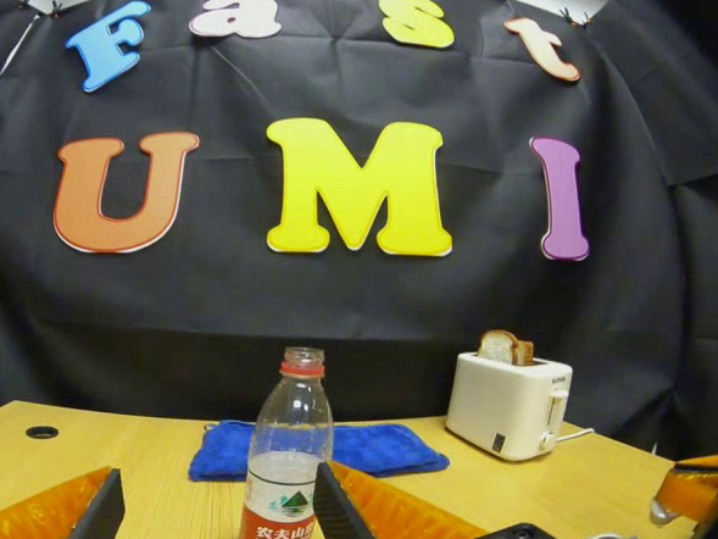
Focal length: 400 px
closest to lens, the folded blue towel @ <383, 449> or the spot at pixel <251, 362>	the folded blue towel @ <383, 449>
sensor-to-spot at pixel <382, 396> distance	62.4 cm
true distance the folded blue towel @ <383, 449> to the spot at pixel <251, 362>	25.4 cm
